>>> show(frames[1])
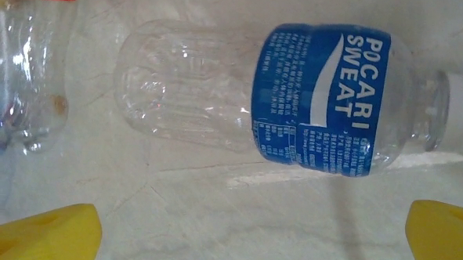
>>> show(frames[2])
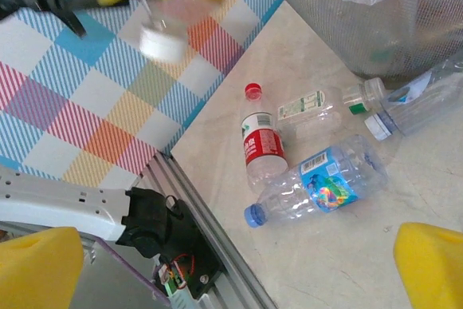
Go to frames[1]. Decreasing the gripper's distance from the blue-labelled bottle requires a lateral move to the right.
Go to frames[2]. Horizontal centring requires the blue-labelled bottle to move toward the left.
